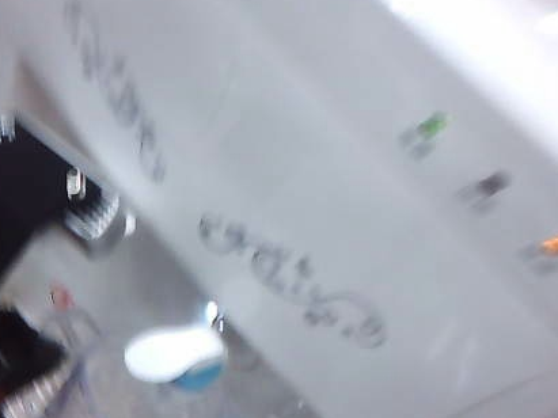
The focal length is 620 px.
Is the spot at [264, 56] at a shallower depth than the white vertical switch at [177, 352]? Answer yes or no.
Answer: yes
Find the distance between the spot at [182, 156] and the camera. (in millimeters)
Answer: Depth: 246 millimeters.
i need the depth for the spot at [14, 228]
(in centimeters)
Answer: Looks like 22.9 centimeters.
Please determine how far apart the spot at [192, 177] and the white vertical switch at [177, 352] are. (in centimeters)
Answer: roughly 7.2 centimeters
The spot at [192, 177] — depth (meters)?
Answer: The spot at [192, 177] sits about 0.246 meters away.
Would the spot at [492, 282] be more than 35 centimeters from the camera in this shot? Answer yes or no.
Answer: no
